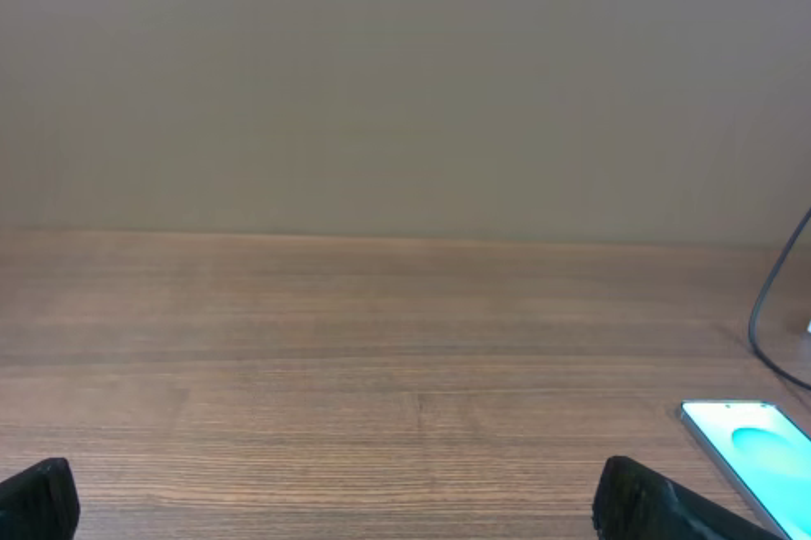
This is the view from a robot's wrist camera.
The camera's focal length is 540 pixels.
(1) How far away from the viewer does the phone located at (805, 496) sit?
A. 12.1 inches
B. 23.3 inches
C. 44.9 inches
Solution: A
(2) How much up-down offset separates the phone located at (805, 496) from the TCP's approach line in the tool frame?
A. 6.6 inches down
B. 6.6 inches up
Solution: A
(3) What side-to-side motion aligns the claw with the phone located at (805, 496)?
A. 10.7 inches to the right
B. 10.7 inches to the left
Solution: A
